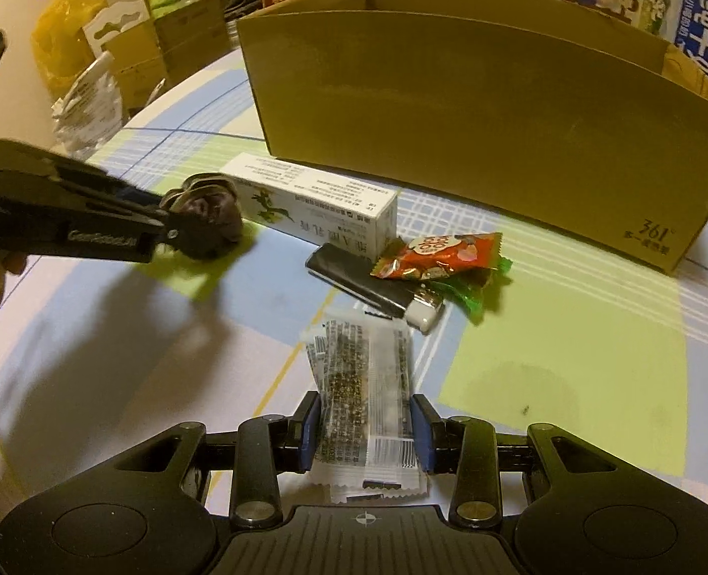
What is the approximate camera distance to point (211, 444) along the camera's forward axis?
8.4cm

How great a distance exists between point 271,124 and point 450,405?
24.5 cm

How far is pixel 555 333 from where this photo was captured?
7.36 inches

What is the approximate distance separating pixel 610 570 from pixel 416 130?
9.48 inches

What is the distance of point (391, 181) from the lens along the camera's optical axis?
0.278m

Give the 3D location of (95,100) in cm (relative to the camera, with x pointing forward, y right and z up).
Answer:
(85.3, -80.0, 59.2)

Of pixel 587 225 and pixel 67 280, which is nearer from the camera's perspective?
pixel 587 225

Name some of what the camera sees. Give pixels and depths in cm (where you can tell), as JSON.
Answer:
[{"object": "black lighter", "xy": [376, 285], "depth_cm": 20.7}, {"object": "clear printed sachet", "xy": [366, 396]}, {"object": "red snack packet", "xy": [436, 261], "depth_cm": 19.1}]

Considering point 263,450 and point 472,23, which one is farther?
point 472,23

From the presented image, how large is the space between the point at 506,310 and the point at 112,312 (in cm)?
25.3

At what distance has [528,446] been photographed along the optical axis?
8.0cm

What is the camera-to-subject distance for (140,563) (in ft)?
0.121

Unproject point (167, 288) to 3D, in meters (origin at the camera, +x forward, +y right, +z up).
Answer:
(0.230, -0.125, 0.001)

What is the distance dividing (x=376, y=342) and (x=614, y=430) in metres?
0.133

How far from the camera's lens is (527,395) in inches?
6.58

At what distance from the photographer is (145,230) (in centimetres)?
13.9

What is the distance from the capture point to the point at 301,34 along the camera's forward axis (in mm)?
201

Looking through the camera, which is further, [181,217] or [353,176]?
[353,176]
